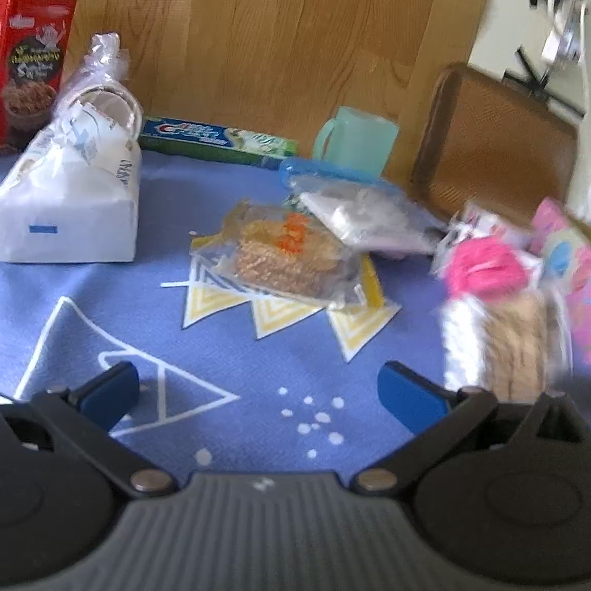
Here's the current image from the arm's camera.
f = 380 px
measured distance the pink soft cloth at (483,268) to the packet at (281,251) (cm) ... 13
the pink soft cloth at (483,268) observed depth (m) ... 0.22
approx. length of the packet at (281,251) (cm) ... 10
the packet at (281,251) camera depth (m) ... 0.21
